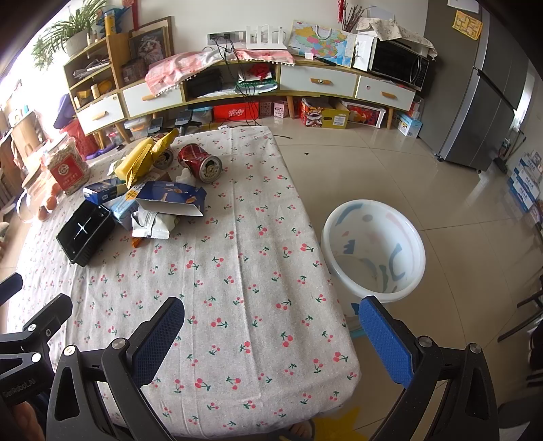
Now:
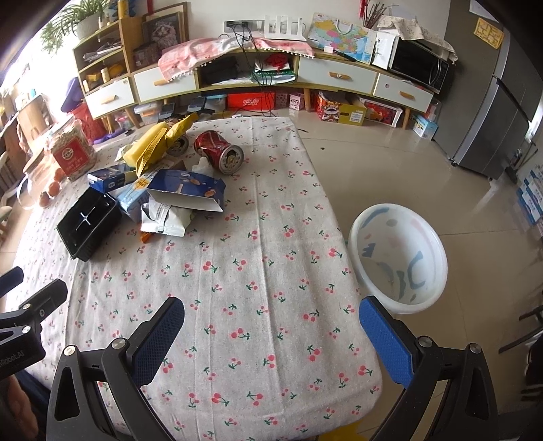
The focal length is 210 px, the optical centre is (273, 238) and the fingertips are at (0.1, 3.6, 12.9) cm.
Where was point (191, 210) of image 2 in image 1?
[175, 215]
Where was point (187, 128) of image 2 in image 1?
[170, 143]
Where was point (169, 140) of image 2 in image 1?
[155, 154]
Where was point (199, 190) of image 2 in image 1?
[182, 197]
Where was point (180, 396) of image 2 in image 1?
[167, 382]
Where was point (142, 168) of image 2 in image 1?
[131, 180]
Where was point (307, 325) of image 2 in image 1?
[280, 313]
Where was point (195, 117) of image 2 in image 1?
[177, 131]
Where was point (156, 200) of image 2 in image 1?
[144, 208]
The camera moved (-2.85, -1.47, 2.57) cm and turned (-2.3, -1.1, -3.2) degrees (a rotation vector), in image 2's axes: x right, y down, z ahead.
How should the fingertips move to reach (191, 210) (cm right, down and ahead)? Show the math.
Match in image 1: (175, 215)
Lens distortion: too large to triangulate
Depth ~ 25.5 cm
Right of the camera ~ -10.5 cm
Down from the camera ~ -3.7 cm
Offset = (right, down, depth) - fingertips = (-10.5, -3.7, 25.5) - (0.1, 3.6, 12.9) = (-10.6, -7.3, 12.6) cm
Is that point where the fingertips would close? no
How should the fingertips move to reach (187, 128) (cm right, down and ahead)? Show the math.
Match in image 1: (170, 143)
Lens distortion: too large to triangulate
Depth ~ 25.5 cm
Right of the camera ~ -12.4 cm
Down from the camera ~ -16.0 cm
Offset = (right, down, depth) - fingertips = (-12.4, -16.0, 25.5) - (0.1, 3.6, 12.9) = (-12.5, -19.6, 12.6) cm
Is that point where the fingertips would close? no
